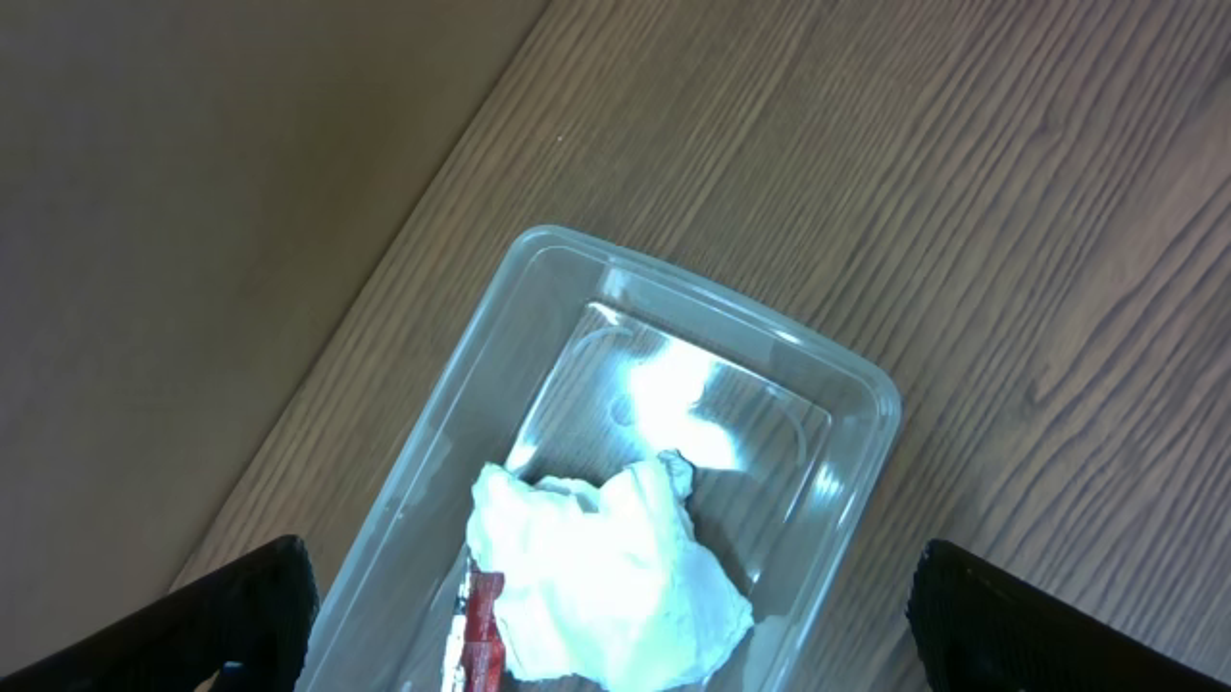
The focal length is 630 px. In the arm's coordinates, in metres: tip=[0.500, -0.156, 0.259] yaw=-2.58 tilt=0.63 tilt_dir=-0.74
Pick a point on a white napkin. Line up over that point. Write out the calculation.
White napkin: at (622, 606)
Spot straight below the gripper: (704, 487)
Offset right in the picture ~ -0.040 m
Offset up in the picture ~ -0.058 m
Picture right, in the arm's axes = (cos(yaw), sin(yaw)) = (cos(-2.58), sin(-2.58)) = (-0.846, -0.533)
Picture up, in the arm's axes = (-sin(yaw), cos(yaw)) = (0.533, -0.846)
Move = offset right * picture right + offset up * picture up = -0.040 * (-0.846, -0.533) + (-0.058) * (0.533, -0.846) = (0.003, 0.070) m
Goal = tip + move = (0.500, -0.156) + (0.003, 0.070) = (0.503, -0.086) m
Length of the move = sqrt(0.003**2 + 0.070**2) = 0.070 m
Lined up before the move (within 0.02 m)? 0.070 >= 0.02, so no
